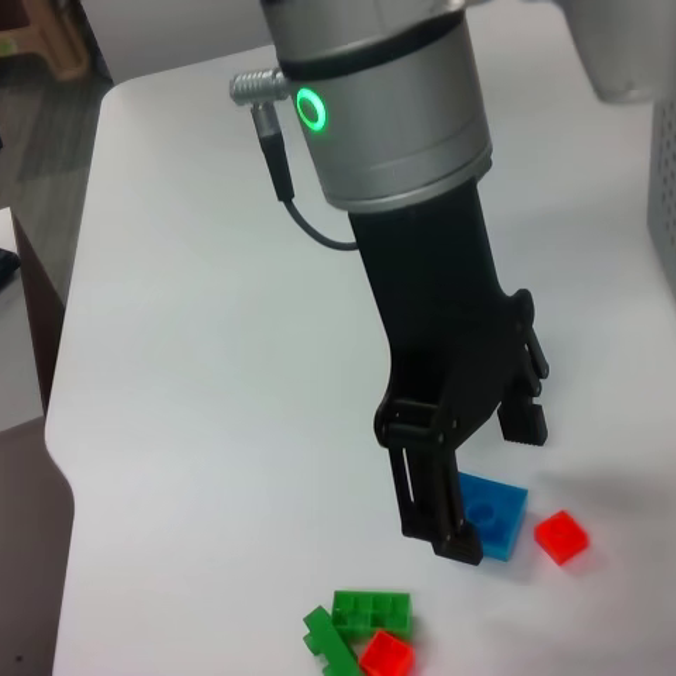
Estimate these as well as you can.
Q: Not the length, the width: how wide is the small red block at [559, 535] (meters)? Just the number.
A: 0.018
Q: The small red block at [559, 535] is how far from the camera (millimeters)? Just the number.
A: 353
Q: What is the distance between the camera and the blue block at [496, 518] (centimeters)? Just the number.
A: 36.3
